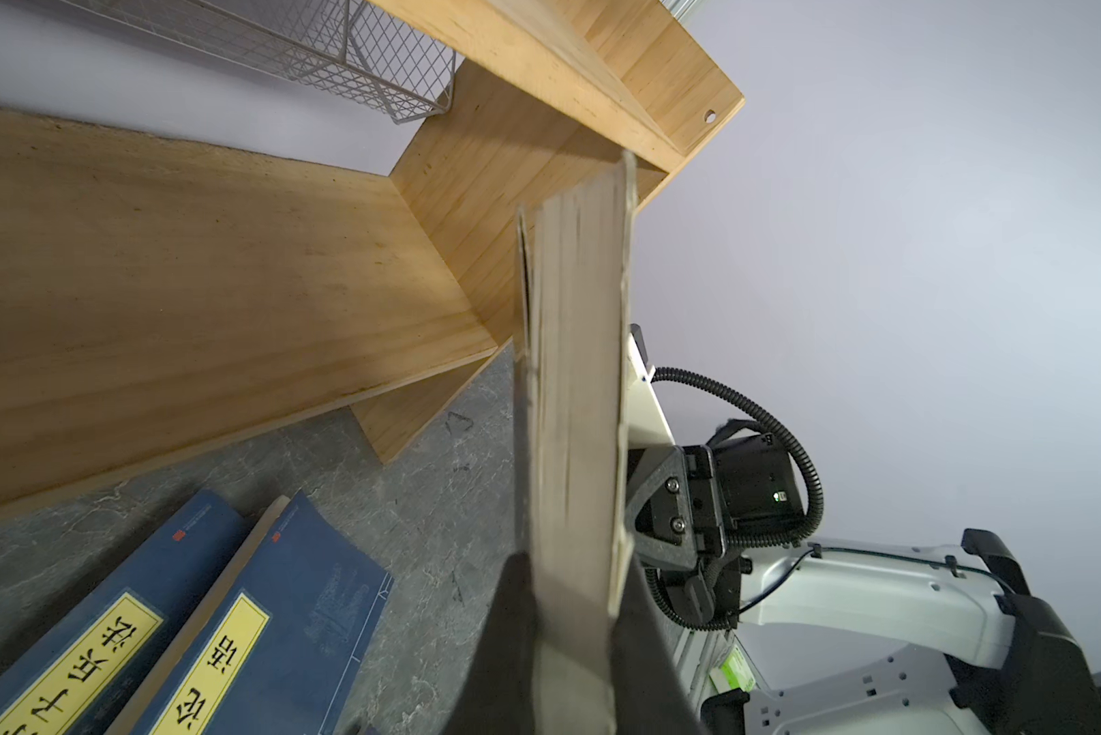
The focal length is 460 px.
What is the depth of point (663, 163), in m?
0.306
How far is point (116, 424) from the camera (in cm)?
19.2
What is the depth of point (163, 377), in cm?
21.4
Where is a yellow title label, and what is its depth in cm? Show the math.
Location: (64, 690)
Opposite edges: (57, 660), (94, 698)
Size in the image = sqrt((94 - 57)^2 + (698 - 660)^2) = 53 px
Physical size: about 3.0 cm
Depth = focal length * physical size / size in the image = 460 * 3.0 / 53 = 26.0 cm
